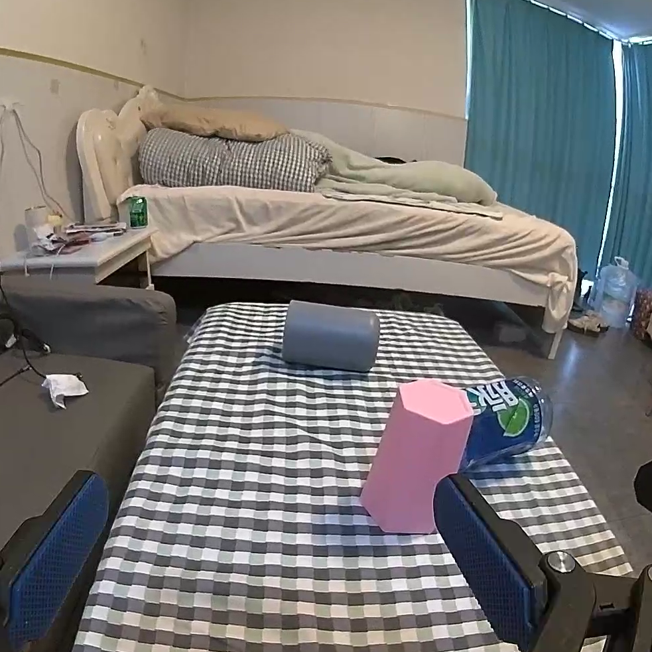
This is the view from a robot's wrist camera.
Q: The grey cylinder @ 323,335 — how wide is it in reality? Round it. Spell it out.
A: Seven centimetres
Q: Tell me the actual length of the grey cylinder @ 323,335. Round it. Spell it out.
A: Ten centimetres
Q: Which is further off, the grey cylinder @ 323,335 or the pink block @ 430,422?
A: The grey cylinder
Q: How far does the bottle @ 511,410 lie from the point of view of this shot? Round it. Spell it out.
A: Twenty-nine centimetres
